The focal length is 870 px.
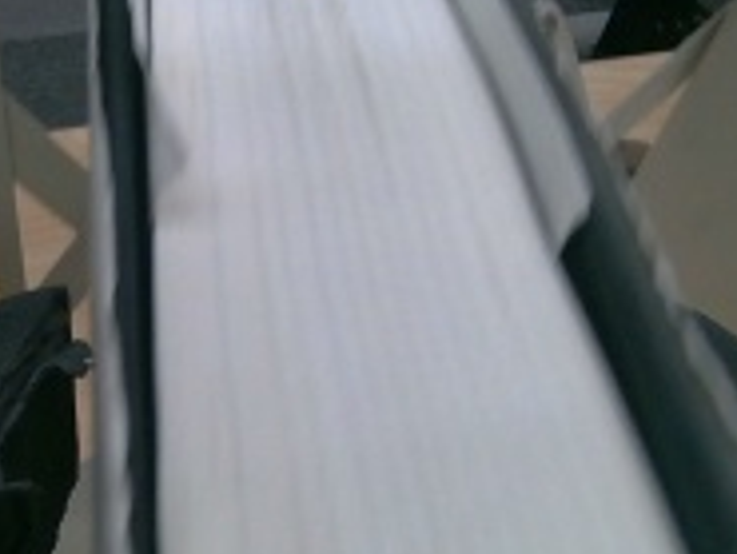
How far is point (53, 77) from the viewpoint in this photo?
4.329ft

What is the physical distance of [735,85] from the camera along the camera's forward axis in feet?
0.781

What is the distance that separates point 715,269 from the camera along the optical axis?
10.15 inches

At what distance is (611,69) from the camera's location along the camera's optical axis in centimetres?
48.5

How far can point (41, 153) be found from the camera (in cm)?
18.3

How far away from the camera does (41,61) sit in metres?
1.339

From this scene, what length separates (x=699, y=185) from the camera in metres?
0.256

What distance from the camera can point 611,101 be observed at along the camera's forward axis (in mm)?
464

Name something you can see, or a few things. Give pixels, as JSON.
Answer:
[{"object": "thick book", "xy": [348, 340]}]

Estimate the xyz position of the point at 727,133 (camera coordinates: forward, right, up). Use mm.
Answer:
(244, 92, 37)
